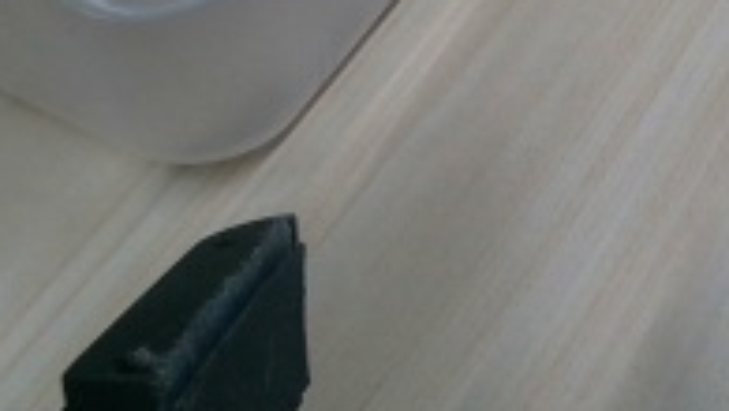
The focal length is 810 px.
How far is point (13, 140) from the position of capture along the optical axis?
179mm

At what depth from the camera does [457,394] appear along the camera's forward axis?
140 millimetres

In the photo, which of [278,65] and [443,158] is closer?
[278,65]

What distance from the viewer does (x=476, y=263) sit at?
15.3 centimetres

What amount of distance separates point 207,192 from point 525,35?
0.078 meters

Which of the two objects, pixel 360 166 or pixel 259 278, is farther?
pixel 360 166

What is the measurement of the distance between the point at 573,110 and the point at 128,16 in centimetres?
9.2

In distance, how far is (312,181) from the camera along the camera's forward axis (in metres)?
0.167

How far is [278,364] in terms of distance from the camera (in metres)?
0.085

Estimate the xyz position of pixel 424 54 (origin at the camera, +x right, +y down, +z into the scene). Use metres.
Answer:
(0.014, -0.034, 0.183)

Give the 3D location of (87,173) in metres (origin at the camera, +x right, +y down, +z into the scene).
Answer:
(-0.053, -0.006, 0.173)

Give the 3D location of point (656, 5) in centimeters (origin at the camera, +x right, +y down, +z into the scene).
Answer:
(6.9, -4.8, 18.5)

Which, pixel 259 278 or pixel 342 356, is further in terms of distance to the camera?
pixel 342 356

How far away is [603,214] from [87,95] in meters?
0.096

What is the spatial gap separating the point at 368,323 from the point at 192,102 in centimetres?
4.8

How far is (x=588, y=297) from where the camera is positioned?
0.147 m

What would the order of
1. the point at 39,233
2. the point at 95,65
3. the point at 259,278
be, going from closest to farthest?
the point at 259,278 < the point at 95,65 < the point at 39,233

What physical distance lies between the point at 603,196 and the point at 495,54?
44mm

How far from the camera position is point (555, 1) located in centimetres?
18.8

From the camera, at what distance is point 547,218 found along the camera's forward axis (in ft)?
0.514

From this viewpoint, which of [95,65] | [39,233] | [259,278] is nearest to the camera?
[259,278]

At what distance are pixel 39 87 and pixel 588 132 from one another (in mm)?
107

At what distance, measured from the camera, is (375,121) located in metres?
0.174
